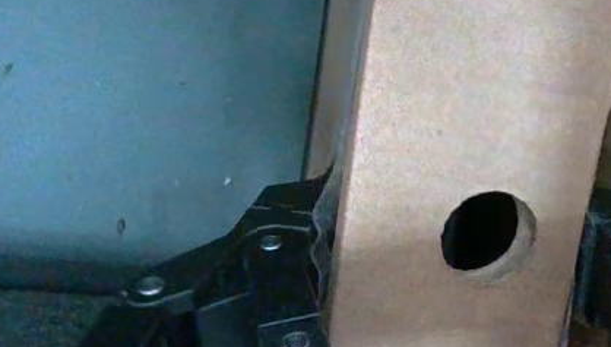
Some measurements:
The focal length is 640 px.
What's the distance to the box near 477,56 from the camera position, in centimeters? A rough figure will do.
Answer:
About 11 cm.
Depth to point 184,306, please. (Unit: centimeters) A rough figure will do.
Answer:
Roughly 11 cm.
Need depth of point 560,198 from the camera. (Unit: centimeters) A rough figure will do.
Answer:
Roughly 12 cm from the viewpoint.
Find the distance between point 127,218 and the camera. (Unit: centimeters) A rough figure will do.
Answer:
That's 28 cm.
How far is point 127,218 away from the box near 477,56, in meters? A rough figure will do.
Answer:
That's roughly 0.20 m.
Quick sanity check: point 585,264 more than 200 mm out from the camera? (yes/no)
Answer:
No.
